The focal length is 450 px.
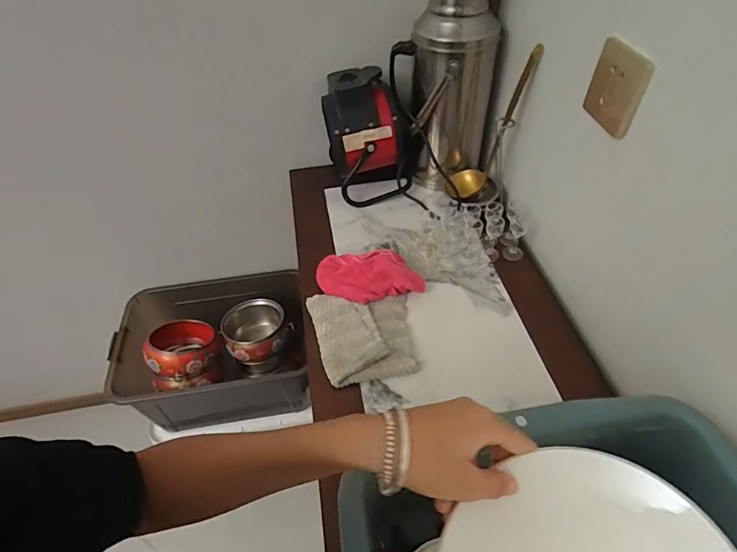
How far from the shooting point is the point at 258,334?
133.2cm

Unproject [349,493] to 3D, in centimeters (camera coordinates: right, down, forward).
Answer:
(-1.8, 20.6, 42.3)

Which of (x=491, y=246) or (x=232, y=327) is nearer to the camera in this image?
(x=491, y=246)

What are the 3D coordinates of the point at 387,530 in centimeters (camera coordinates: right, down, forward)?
(2.2, 30.2, 53.2)

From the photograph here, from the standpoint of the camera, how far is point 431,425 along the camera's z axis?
0.966 feet

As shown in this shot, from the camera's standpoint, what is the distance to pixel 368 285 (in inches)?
29.79

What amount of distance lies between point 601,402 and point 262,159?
0.94 metres

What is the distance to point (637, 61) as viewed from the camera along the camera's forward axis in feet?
1.70

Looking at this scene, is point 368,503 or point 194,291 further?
point 194,291

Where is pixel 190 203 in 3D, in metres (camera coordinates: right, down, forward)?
(-0.455, -0.185, 1.144)

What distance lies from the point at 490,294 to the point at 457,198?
218mm

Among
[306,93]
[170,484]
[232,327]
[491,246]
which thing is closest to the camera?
[170,484]

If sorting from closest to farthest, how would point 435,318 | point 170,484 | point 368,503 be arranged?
point 170,484
point 368,503
point 435,318

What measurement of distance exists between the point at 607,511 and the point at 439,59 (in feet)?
2.51

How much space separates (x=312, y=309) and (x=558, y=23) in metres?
0.59

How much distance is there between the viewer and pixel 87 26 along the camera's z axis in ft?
0.97

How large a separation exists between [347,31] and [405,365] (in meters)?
0.62

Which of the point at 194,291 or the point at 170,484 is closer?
the point at 170,484

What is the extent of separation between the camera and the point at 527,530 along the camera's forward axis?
1.017ft

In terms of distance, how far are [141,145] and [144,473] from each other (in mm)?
805

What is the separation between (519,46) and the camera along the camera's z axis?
772mm

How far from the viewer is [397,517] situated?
0.54 metres

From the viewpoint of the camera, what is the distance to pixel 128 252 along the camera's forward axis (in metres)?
1.17
